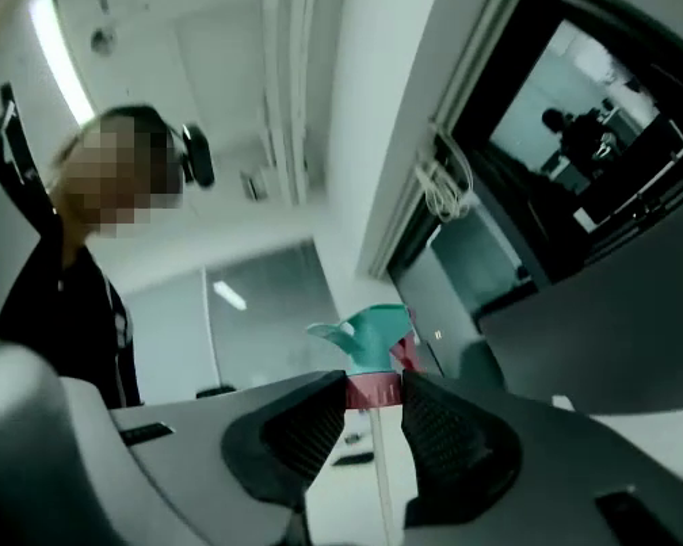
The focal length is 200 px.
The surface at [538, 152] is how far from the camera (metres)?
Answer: approx. 0.54 metres
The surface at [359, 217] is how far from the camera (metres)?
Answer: approx. 1.39 metres
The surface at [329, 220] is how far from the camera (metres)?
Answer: approx. 2.24 metres
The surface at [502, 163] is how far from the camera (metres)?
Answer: approx. 0.66 metres
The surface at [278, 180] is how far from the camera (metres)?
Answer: approx. 2.18 metres
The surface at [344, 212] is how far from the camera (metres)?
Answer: approx. 1.73 metres
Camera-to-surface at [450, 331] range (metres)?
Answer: approx. 1.58 metres
